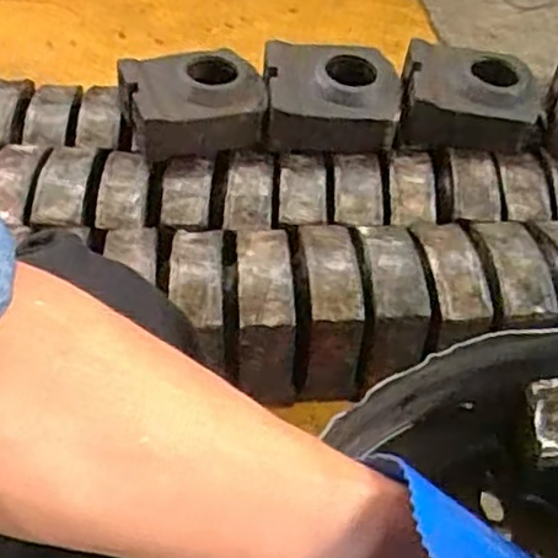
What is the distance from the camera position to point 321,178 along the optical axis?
1055mm

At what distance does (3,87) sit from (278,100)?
1.429 ft

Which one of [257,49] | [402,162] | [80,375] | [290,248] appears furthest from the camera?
[257,49]

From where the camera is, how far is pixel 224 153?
106.9cm

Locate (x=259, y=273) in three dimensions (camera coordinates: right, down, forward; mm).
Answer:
(-22, -7, 920)

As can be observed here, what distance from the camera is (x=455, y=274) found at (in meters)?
0.927

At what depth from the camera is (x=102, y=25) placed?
1.727m

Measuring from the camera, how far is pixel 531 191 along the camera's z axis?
106.0cm

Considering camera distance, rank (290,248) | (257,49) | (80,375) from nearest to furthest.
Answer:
1. (80,375)
2. (290,248)
3. (257,49)

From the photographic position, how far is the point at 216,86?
3.514 ft

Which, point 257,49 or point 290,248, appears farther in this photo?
point 257,49

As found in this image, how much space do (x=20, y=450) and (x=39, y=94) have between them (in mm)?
995

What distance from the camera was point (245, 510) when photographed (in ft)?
1.038

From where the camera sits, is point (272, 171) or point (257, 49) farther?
point (257, 49)

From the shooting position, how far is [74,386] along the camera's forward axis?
293mm

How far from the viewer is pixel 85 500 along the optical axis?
0.296m

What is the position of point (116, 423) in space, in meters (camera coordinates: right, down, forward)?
(-0.061, 0.054, 0.296)

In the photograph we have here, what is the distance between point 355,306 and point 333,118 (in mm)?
304

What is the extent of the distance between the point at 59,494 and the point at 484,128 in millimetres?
925

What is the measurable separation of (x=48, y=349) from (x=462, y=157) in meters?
0.876

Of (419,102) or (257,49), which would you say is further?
(257,49)

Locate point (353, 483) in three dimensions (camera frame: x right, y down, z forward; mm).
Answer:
(32, 87, 335)

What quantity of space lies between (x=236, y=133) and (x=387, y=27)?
29.58 inches
